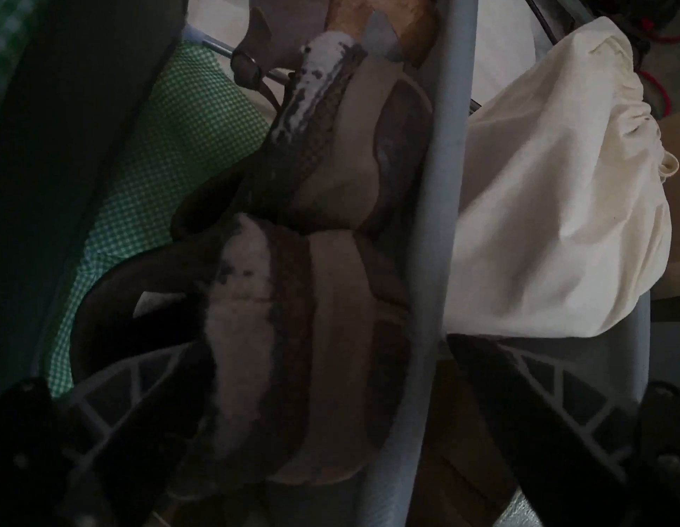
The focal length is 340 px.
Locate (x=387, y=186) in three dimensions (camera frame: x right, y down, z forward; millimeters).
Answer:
(17, -27, 120)

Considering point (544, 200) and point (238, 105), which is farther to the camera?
point (238, 105)

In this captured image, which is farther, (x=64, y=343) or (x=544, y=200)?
(x=64, y=343)

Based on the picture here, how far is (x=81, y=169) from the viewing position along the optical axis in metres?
0.217

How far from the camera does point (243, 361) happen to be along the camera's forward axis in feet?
0.245

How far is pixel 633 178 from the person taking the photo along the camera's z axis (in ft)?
0.523

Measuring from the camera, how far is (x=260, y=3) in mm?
155

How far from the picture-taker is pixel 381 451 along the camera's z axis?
9.1 cm

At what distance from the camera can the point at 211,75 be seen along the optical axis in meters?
0.360

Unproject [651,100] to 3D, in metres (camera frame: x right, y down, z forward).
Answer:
(0.735, -0.380, 0.646)

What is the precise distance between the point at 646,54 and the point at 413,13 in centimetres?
97.0

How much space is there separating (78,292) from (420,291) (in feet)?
1.008

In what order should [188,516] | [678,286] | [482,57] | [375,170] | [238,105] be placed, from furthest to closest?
[482,57]
[238,105]
[678,286]
[188,516]
[375,170]

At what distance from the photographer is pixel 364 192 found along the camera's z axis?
0.120 m

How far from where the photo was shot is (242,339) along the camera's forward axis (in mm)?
75

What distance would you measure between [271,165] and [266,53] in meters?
0.096

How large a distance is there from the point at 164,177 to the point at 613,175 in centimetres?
34.7

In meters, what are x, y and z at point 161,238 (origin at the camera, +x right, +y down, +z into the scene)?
(-0.163, -0.022, 0.303)

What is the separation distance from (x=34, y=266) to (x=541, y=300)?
12.38 inches

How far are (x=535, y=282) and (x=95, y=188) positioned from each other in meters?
0.330

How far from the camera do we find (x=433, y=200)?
113 millimetres

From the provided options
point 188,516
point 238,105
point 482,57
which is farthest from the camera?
point 482,57

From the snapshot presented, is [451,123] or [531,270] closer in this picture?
[451,123]
